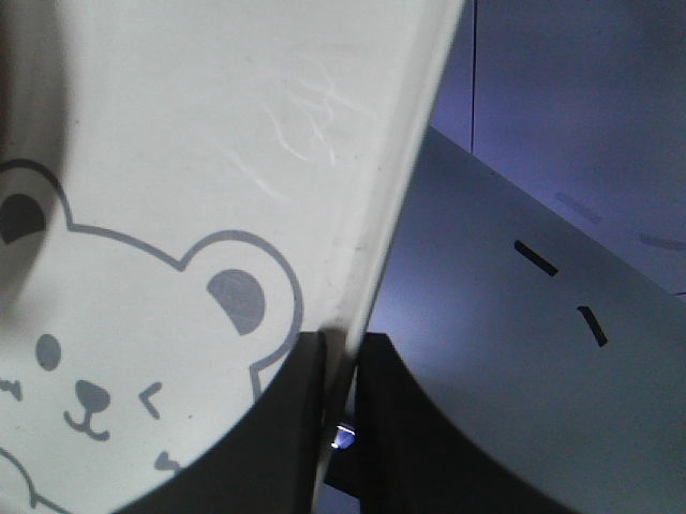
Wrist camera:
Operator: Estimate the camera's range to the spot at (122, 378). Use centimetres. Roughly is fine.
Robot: ~15 centimetres.
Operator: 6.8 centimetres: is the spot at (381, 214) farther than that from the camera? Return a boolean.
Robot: True
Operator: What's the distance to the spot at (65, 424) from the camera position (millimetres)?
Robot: ~159 millimetres.
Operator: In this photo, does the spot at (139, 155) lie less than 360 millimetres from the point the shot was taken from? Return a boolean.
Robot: True
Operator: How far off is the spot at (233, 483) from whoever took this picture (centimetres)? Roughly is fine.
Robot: ~6 centimetres.
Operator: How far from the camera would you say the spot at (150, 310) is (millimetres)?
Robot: ~149 millimetres.
